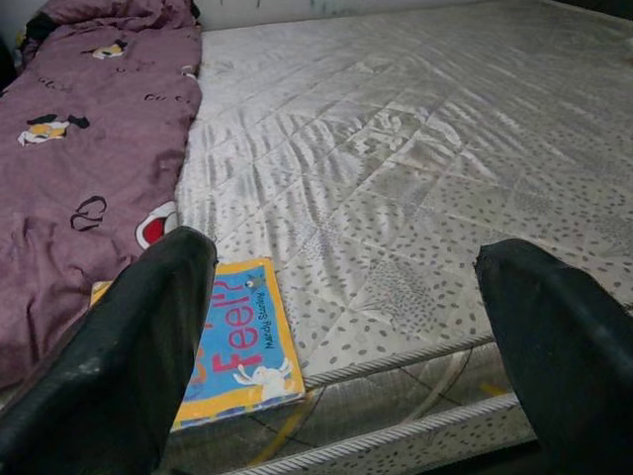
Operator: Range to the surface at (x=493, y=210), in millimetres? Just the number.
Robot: 544
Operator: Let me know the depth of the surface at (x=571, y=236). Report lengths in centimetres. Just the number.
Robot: 49.7
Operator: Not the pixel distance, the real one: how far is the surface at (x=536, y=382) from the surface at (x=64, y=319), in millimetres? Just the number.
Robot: 429
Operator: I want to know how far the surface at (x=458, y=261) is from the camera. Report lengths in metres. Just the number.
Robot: 0.471
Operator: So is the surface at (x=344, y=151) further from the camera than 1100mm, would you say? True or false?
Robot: false
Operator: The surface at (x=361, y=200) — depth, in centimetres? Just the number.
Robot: 57.5
